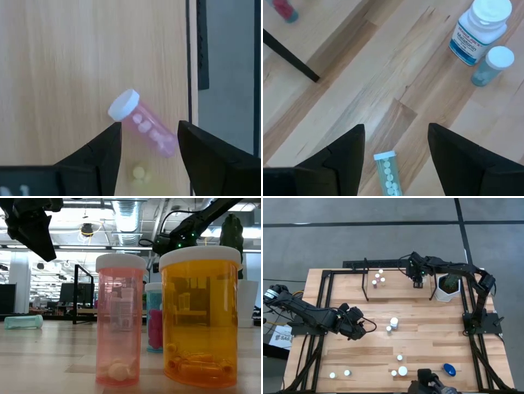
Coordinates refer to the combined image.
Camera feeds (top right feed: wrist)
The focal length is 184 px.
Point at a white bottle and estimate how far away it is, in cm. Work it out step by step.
Position in the image: (479, 24)
Edges: (464, 12), (497, 39)
Size in pixels = sqrt((497 - 464)**2 + (39 - 12)**2) = 43 px
Real size ~ 4.9 cm
Depth = focal length * real size / size in pixels = 184 * 4.9 / 43 = 21.0 cm
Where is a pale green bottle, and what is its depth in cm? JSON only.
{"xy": [387, 177], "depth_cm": 21.7}
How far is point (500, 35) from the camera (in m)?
0.209
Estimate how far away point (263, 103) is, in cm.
28.9
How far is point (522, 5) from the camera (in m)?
0.280
